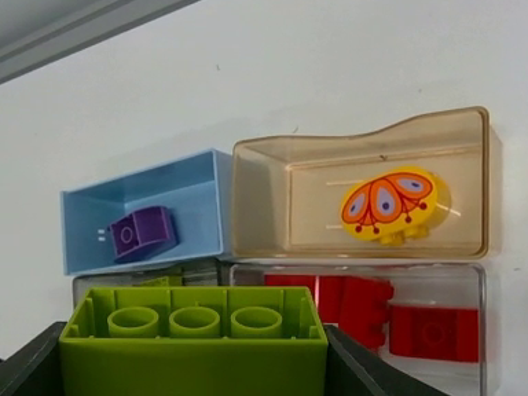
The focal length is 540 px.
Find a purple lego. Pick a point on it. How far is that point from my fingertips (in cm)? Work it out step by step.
Where the fingertips would meet: at (195, 331), depth ≈ 14.9 cm
Purple lego: at (145, 233), depth ≈ 45.5 cm
Forward = object depth - fingertip depth = 45.5 - 14.9 = 30.6 cm
Right of the fingertips ≈ -4.8 cm
Down from the fingertips ≈ -3.8 cm
Distance = sqrt(forward^2 + right^2 + down^2) = sqrt(30.6^2 + (-4.8)^2 + (-3.8)^2) = 31.2 cm
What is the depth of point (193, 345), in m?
0.123
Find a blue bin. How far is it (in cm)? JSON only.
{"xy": [190, 184], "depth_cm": 47.1}
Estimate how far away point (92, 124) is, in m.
0.564
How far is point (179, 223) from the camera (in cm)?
47.9
